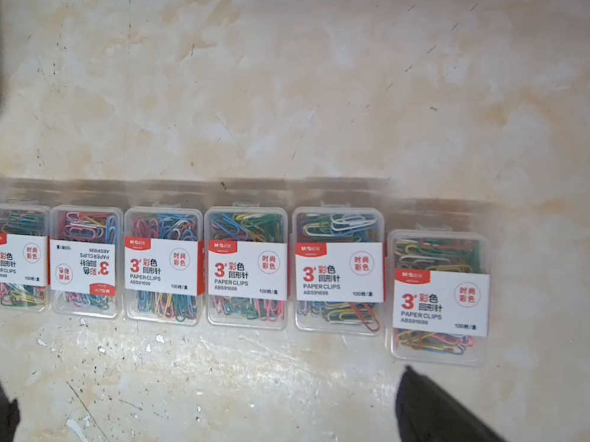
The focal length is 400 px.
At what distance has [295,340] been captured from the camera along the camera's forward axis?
0.283 meters

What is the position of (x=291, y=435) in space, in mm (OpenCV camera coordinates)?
(-6, 134, 293)

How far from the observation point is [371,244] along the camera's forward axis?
0.811ft

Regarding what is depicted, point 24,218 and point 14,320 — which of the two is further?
point 14,320

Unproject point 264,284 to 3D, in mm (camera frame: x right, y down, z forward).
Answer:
(-21, 35, 249)

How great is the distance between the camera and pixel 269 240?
24.7 cm

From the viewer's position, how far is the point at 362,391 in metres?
0.289

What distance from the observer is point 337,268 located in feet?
0.814

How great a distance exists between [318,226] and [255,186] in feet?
0.162

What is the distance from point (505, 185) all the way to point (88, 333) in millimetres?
291

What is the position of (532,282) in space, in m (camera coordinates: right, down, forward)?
(0.134, 0.031, 0.278)

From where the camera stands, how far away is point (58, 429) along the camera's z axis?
29.2 centimetres

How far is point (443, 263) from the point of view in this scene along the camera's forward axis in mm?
251

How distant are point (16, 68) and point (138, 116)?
10.2 cm

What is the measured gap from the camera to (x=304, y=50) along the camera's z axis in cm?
25.3

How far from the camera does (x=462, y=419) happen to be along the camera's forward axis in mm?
89

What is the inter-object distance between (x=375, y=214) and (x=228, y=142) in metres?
0.100

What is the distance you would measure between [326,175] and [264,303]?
85 mm

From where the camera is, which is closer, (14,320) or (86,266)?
(86,266)

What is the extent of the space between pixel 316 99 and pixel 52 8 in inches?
7.69
